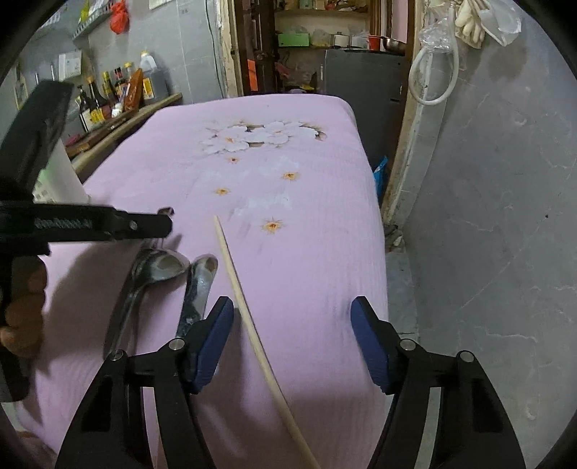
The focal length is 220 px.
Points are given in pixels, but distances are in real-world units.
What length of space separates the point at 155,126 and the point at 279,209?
16.96 inches

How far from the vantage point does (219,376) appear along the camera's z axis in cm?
10.2

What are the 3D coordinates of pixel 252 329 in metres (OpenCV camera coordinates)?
(-0.022, 0.050, 0.120)

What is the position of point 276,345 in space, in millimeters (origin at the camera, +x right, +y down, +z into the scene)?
(-8, 56, 114)

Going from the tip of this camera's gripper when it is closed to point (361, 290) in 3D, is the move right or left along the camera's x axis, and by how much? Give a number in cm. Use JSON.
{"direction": "right", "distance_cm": 4.5}

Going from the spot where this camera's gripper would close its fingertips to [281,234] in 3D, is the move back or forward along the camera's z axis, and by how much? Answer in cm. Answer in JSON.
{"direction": "forward", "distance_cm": 3.4}

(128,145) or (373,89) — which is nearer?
(128,145)

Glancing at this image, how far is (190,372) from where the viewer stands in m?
0.063

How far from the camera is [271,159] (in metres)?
0.232

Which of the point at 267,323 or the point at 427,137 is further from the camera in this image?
the point at 427,137

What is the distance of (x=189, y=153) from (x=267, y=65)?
143.8cm

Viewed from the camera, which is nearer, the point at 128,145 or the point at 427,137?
the point at 128,145

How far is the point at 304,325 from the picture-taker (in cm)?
12.1

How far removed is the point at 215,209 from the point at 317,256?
0.324ft

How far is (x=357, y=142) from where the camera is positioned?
27.3 cm

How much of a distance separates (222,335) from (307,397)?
55 millimetres

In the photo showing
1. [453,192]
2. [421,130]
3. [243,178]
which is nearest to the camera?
[243,178]

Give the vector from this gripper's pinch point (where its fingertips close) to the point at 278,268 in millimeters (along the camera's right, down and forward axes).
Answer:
(-8, -20, 16)

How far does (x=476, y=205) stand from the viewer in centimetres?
47.6

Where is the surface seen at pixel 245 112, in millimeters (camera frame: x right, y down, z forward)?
(-87, -257, 373)

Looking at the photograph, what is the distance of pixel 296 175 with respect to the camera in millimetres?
209

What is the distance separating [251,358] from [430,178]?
978 millimetres

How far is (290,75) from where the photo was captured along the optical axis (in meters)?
1.555

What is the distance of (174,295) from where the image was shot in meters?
0.133

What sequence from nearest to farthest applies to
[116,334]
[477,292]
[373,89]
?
[116,334] < [477,292] < [373,89]

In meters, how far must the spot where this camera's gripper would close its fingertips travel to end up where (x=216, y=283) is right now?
0.052

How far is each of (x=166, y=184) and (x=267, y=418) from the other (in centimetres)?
24.4
